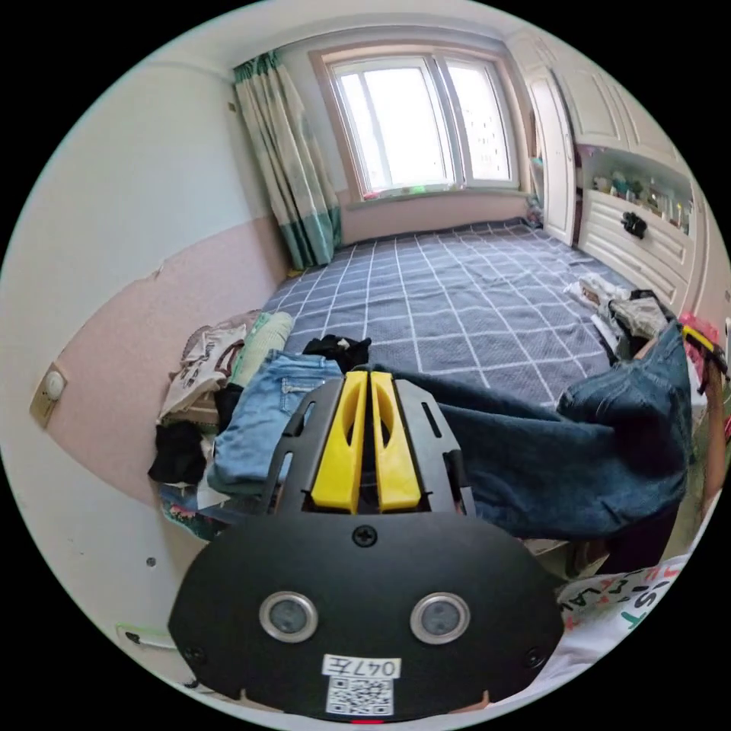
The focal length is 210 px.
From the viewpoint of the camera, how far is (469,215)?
5.857 ft

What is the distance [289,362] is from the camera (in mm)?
769

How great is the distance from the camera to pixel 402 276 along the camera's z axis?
4.372ft

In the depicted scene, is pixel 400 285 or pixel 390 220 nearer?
pixel 400 285

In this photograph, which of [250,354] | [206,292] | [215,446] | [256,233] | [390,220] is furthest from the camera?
[390,220]

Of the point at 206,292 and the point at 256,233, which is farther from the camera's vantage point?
the point at 256,233

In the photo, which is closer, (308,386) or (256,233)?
(308,386)

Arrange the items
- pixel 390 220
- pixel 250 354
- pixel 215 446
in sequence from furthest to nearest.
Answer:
pixel 390 220 → pixel 250 354 → pixel 215 446

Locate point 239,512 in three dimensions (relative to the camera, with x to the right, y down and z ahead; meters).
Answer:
(-0.388, 0.425, 0.486)

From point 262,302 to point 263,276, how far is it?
245mm

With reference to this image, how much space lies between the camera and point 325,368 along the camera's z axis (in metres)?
0.771

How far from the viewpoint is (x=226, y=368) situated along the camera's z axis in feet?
2.307

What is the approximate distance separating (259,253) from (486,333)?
5.964 feet

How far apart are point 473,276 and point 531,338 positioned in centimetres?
63.0

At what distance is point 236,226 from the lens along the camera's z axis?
122.3 cm

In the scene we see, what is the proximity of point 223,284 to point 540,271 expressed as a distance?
7.058 feet

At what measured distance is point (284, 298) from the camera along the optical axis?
5.041 feet

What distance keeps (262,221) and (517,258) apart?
2.204 m

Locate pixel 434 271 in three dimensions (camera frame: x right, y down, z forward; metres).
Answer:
(0.439, -0.663, 1.300)

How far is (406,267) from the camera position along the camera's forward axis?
4.690 feet

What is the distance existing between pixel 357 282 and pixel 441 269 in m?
0.581

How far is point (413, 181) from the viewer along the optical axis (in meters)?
1.782

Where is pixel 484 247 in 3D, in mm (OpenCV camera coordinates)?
(1005, -1064, 1512)
